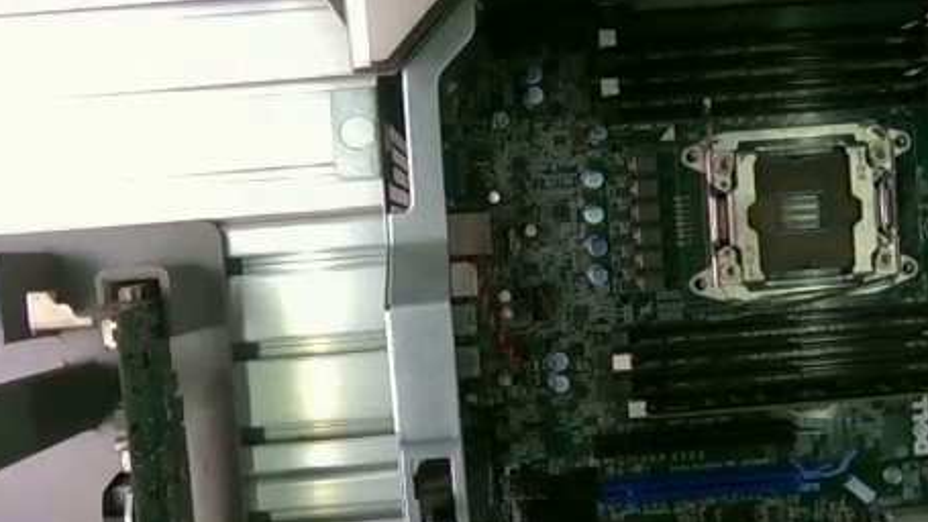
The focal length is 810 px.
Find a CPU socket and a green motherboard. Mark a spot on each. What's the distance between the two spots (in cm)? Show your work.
CPU socket: at (802, 194), depth ~ 34.8 cm
Green motherboard: at (857, 392), depth ~ 34.6 cm
Difference across the image ~ 8.9 cm
Depth difference = 34.8 - 34.6 = 0.2 cm
Straight-line distance = sqrt(difference across the image**2 + depth difference**2) = sqrt(8.9**2 + 0.2**2) = 8.9 cm
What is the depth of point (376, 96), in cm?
21.8
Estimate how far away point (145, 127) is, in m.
0.365
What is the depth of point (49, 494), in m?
0.364
